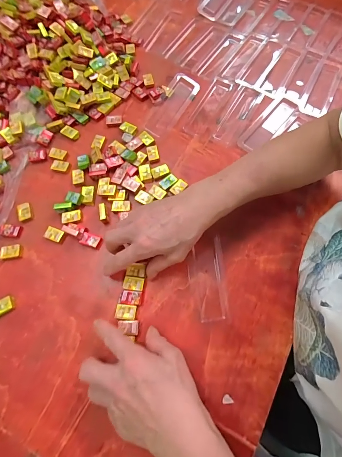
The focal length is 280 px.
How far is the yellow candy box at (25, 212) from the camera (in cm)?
40.3
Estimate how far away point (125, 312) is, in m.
0.346
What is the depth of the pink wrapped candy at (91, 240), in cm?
38.4
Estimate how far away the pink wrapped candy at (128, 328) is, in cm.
34.2
